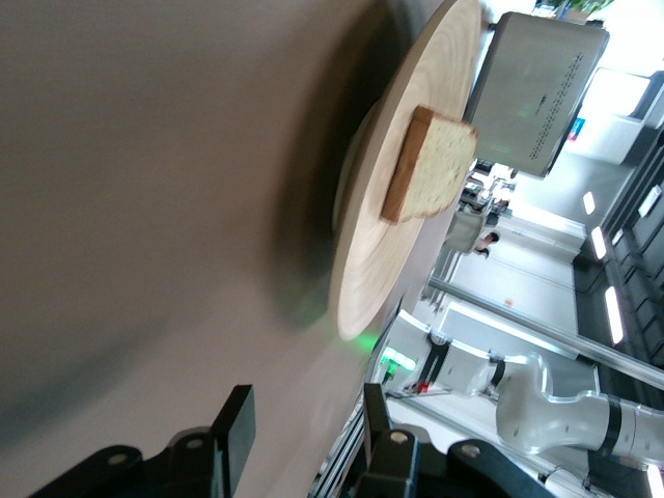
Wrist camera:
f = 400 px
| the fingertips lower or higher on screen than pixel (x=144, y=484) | higher |
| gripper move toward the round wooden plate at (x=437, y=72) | 9.7 cm to the right, 20.0 cm up, 19.4 cm forward |
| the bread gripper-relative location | 9.8 cm to the right, 13.0 cm up, 19.6 cm forward |
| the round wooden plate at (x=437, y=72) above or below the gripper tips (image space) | above |
